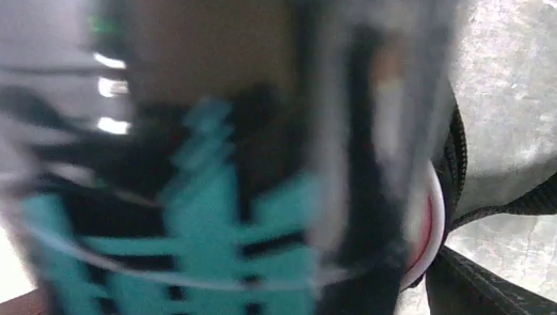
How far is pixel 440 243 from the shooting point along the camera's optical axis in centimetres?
12.3

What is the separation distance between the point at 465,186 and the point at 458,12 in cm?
5.4

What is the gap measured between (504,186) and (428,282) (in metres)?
0.039

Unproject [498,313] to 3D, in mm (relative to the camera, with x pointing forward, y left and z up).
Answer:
(85, -43, -30)

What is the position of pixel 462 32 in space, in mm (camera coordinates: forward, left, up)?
(119, -48, 32)

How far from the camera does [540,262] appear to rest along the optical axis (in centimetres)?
15.4

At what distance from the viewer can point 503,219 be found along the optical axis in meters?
0.147

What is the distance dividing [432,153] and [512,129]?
0.031 meters

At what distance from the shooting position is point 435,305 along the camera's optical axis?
4.99 inches

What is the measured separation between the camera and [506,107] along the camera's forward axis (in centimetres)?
12.8

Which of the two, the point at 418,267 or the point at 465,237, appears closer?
the point at 418,267

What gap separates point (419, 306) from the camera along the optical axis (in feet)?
0.553

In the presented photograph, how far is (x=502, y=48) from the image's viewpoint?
12.0cm

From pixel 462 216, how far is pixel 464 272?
0.042 meters

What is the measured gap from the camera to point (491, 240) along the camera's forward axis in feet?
0.495

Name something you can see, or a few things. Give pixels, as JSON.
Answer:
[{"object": "tube", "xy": [210, 204]}]
